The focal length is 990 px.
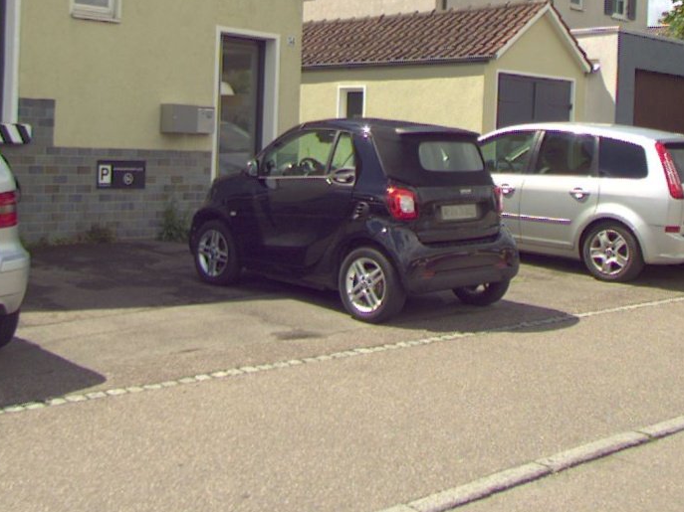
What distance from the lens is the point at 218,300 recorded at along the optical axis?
8.13m

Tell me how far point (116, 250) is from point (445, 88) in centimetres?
781

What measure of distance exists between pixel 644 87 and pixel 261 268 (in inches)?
494

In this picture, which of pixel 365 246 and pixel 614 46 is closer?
pixel 365 246

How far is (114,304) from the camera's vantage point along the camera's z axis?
7684 mm

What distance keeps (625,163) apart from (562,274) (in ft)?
4.18

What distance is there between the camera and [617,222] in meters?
10.4

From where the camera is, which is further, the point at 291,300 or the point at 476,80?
the point at 476,80

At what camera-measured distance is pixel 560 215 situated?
35.4ft

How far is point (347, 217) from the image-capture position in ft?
25.8

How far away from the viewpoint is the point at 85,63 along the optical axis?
10905 mm

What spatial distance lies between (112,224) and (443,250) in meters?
4.99

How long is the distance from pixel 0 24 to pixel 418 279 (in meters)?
5.74

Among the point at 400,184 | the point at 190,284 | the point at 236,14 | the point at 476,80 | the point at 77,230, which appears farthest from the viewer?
the point at 476,80

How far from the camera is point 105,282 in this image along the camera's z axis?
8.59m

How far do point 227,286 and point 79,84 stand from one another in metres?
3.56

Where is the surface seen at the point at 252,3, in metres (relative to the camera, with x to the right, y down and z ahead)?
(-1.17, -3.15, 12.54)

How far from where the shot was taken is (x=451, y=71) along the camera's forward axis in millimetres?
16620

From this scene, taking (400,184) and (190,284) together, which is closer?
(400,184)

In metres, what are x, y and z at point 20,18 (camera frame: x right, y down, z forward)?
(-3.48, -2.46, 10.32)

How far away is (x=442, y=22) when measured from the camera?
59.1ft

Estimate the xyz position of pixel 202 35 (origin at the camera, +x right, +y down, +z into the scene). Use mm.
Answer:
(-1741, -2646, 12045)

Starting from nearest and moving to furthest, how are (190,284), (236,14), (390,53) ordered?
(190,284) < (236,14) < (390,53)
